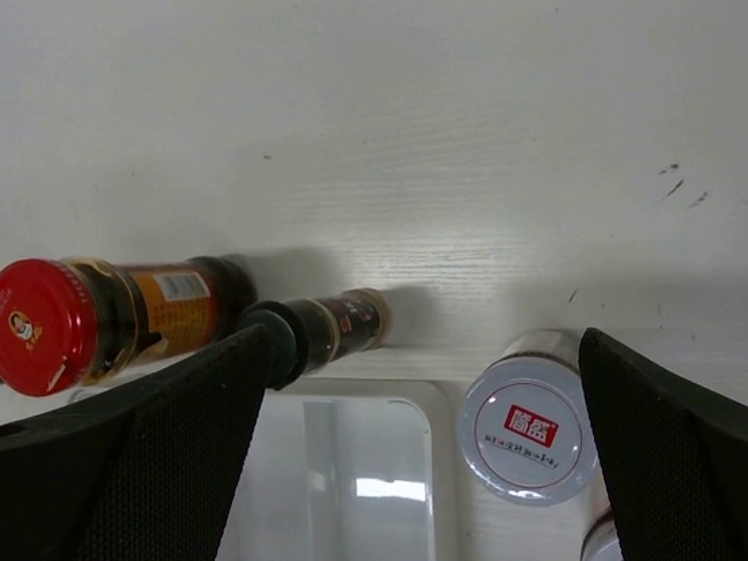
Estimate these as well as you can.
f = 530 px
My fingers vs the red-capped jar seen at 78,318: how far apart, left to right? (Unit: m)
0.161 to the left
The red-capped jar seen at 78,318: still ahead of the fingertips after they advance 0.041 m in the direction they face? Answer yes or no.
Yes
